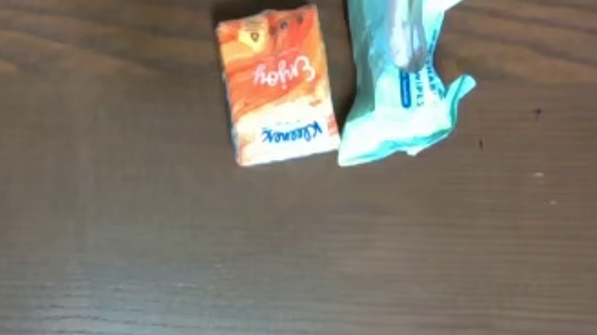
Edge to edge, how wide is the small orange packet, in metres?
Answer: Approximately 0.048m
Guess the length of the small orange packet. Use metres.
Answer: Approximately 0.075m
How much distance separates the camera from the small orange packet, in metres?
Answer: Approximately 0.295m
